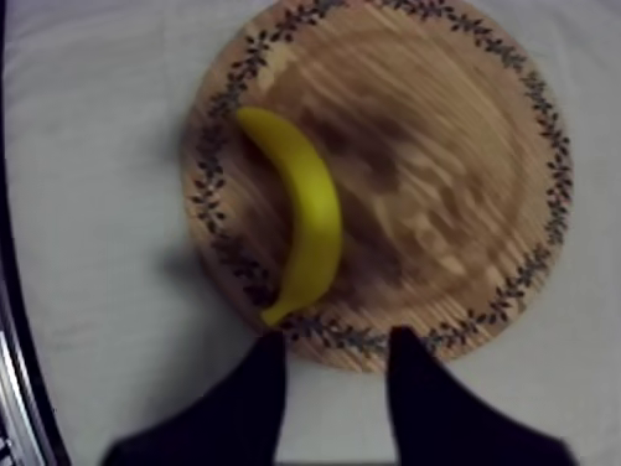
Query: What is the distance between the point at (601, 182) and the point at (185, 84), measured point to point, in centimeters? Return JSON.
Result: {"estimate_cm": 35.1}
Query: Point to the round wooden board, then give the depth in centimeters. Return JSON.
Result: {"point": [459, 162], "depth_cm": 34.9}
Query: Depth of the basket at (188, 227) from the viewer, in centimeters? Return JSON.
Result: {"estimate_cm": null}
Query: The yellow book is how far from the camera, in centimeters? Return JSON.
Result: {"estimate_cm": null}
